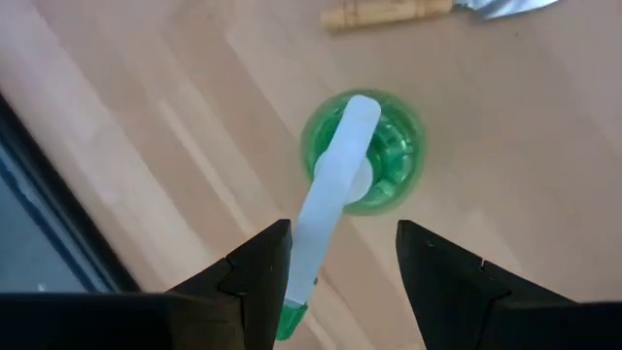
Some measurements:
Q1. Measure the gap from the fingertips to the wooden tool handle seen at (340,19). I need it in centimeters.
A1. 19.1 centimeters.

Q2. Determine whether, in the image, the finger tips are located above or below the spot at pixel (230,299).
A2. Above.

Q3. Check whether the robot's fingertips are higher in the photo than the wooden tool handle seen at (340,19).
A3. No.

